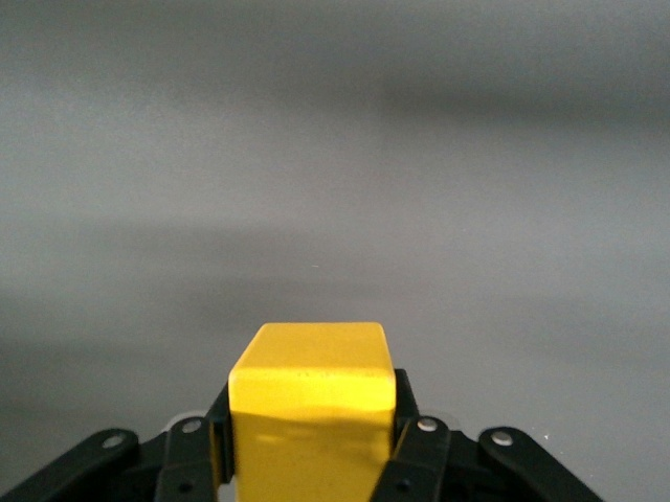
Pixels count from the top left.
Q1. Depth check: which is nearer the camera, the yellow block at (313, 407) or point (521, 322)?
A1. The yellow block at (313, 407).

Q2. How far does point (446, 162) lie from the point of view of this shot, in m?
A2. 0.372 meters.

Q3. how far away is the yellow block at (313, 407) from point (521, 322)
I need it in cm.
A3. 33.7 centimeters.

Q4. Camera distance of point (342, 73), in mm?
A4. 363 millimeters.

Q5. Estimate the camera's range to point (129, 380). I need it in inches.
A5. 17.4 inches.

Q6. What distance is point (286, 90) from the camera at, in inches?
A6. 14.6 inches.

